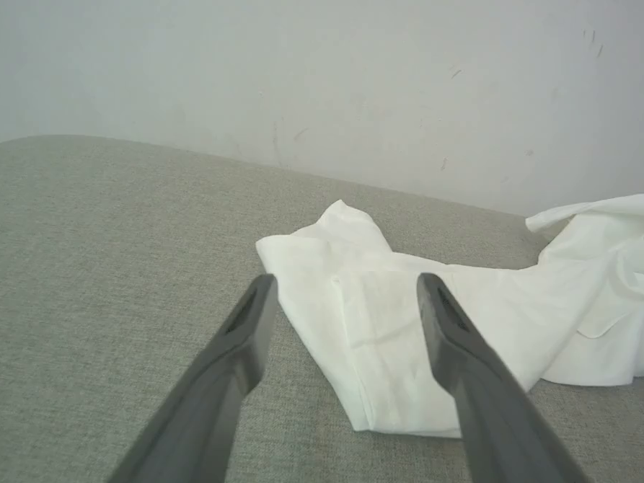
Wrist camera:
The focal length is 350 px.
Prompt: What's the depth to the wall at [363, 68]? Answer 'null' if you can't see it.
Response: 494 mm.

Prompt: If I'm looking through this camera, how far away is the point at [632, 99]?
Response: 460 mm.

